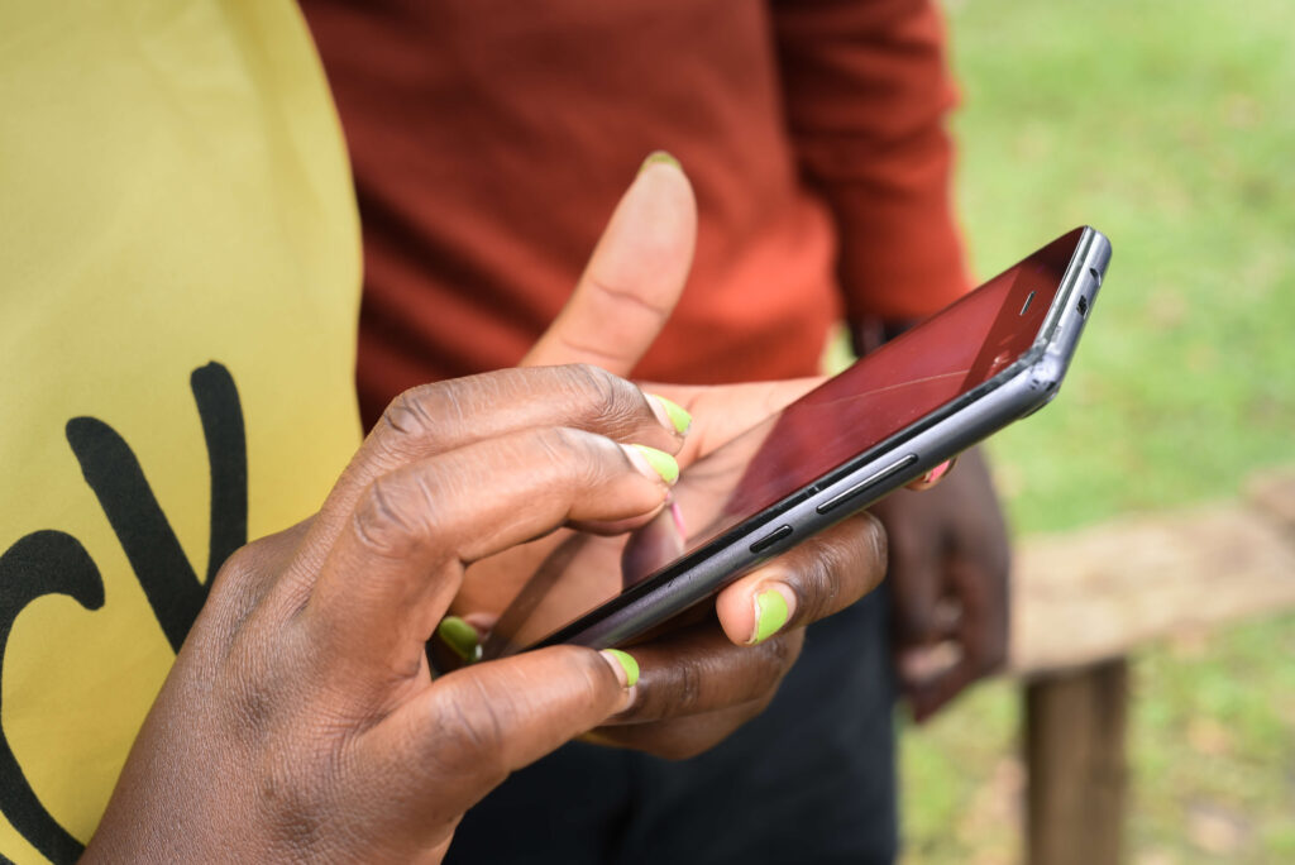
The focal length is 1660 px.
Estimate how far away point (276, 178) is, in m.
0.317
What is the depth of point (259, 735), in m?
0.261
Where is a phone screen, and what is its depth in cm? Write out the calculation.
Pixel: (830, 431)
Opposite edges: (503, 639), (1079, 234)
Size in pixels = sqrt((1079 - 503)**2 + (639 - 234)**2) = 704 px
True size ~ 13.0 cm
Depth = focal length * true size / size in pixels = 1660 * 13.0 / 704 = 30.7 cm
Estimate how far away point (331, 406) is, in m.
0.317
